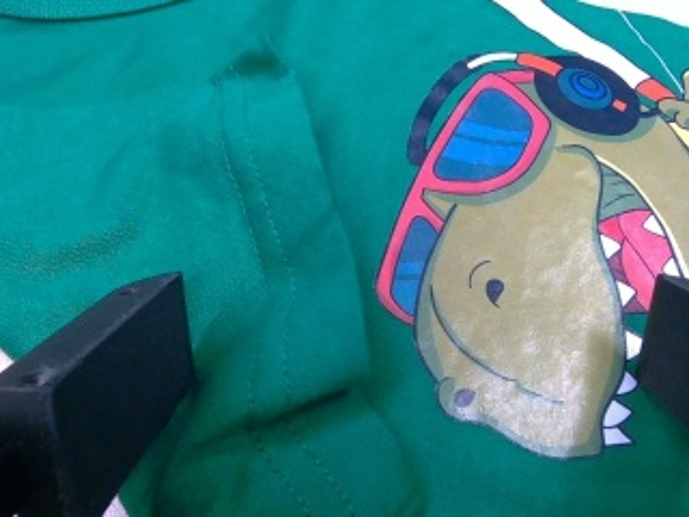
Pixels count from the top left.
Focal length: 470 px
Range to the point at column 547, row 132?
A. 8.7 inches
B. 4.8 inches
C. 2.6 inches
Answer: B
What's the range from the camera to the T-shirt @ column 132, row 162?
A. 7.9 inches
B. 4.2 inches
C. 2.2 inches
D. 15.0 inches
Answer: B
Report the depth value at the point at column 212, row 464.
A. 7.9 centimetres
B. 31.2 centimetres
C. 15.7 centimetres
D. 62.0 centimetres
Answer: A
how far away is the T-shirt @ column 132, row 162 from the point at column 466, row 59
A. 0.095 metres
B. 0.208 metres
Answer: A
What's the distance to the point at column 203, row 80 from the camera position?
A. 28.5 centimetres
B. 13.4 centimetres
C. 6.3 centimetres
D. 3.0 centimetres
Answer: B
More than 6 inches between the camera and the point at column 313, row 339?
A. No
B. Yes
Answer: A
